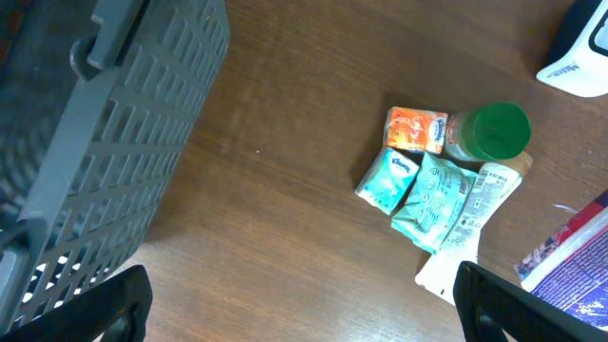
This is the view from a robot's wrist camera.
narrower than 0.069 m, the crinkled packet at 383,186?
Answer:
Yes
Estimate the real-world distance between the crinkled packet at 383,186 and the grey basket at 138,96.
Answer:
0.288 m
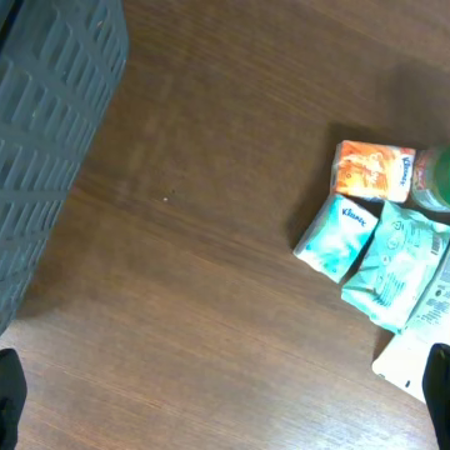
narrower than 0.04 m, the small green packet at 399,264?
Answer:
No
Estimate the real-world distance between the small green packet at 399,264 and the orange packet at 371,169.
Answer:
0.095 m
